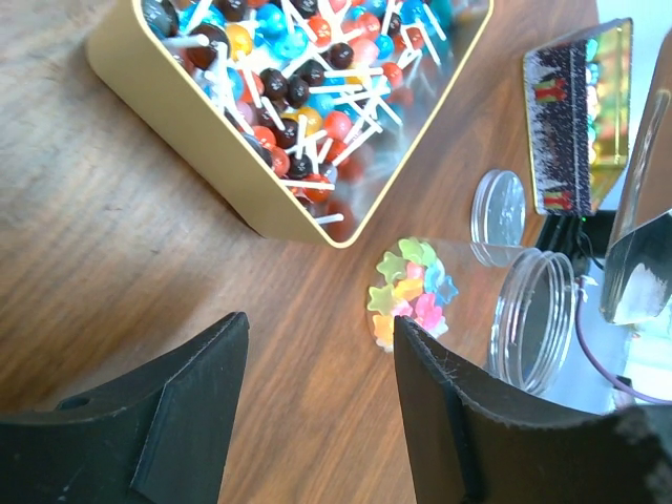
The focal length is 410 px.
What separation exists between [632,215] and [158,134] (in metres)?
0.19

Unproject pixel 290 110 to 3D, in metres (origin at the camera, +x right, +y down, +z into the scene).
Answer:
(-0.025, -0.068, 0.193)

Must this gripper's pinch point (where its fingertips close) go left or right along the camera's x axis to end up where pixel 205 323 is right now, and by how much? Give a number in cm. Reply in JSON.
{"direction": "left", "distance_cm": 5.5}

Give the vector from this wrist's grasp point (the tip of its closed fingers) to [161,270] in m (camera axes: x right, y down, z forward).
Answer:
(-0.067, -0.018, 0.021)

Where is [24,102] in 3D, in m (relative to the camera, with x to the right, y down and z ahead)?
(-0.104, -0.050, 0.132)

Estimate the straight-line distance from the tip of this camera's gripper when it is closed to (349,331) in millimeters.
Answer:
111

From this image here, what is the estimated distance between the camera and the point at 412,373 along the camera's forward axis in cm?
10.9

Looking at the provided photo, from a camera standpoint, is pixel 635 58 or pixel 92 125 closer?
pixel 92 125

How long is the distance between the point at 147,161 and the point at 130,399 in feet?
0.38

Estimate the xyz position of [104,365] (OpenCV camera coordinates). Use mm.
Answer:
(-93, 43, 158)

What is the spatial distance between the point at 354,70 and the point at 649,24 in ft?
1.97

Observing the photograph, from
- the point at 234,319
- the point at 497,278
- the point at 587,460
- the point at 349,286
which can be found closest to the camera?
the point at 587,460

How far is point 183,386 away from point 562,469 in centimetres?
7.1

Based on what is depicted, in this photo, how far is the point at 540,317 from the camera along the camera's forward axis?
0.24m

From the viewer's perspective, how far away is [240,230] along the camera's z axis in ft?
0.64

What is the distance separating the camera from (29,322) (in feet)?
0.46

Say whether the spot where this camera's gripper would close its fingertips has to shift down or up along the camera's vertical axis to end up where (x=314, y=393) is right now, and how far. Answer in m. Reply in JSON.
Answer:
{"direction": "down", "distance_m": 0.057}

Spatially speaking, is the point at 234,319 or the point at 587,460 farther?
the point at 234,319

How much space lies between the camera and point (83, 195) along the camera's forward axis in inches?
5.78

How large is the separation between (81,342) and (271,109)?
0.383 ft

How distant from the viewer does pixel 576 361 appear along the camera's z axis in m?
0.62

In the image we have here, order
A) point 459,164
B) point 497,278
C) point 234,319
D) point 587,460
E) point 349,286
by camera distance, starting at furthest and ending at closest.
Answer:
point 459,164 > point 349,286 > point 497,278 > point 234,319 > point 587,460

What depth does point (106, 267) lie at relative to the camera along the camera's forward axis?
155mm

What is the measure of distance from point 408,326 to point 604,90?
0.53 metres

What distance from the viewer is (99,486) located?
0.06 meters

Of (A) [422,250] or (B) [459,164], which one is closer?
(A) [422,250]

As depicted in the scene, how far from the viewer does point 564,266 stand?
0.802 ft
